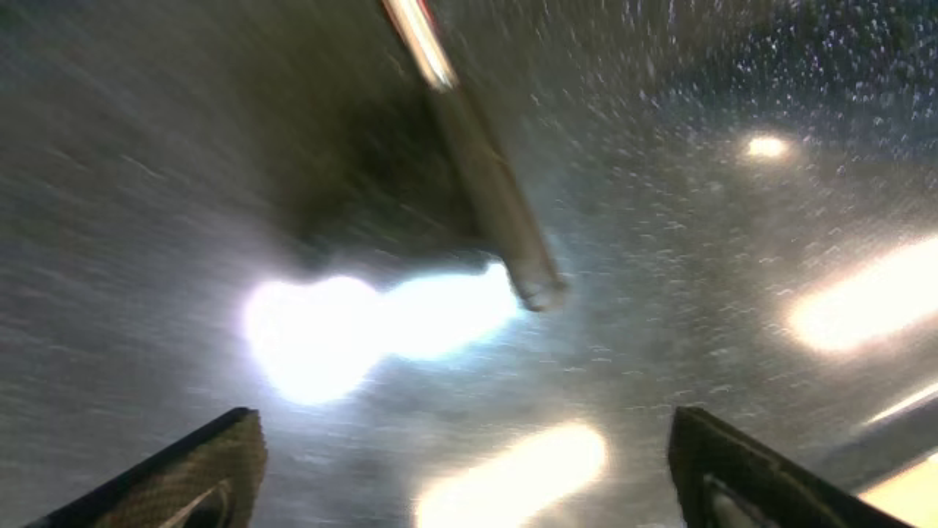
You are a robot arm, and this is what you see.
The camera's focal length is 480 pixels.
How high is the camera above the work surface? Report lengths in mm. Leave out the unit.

174

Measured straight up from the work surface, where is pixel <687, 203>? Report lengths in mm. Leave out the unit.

0

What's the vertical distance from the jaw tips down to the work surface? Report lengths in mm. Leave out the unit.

86

